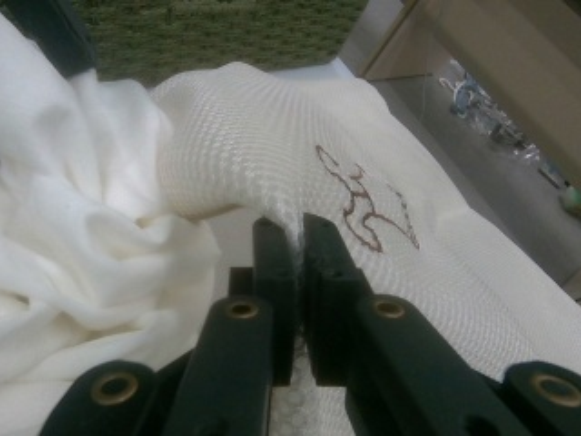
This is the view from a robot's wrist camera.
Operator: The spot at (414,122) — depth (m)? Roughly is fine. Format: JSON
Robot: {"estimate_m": 1.85}
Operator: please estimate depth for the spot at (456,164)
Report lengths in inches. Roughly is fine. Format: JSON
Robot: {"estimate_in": 72}
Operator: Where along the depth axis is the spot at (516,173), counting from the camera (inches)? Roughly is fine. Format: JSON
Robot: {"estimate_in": 79}
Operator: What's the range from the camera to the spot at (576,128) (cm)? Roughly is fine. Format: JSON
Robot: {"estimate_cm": 134}
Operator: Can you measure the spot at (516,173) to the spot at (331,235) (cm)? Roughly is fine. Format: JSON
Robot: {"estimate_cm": 220}
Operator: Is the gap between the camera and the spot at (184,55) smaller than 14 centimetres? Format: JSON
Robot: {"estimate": false}
